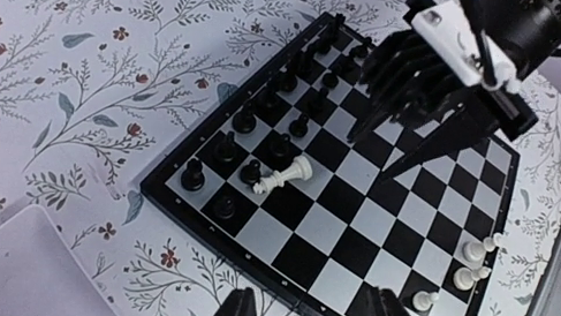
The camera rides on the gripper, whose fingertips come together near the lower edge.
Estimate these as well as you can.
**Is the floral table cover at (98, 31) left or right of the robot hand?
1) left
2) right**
1

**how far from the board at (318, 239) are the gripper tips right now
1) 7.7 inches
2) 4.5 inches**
1

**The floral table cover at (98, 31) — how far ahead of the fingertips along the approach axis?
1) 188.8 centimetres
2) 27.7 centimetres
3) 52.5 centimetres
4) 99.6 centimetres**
2

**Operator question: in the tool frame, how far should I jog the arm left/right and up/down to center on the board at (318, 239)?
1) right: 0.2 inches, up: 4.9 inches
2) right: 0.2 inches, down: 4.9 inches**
2

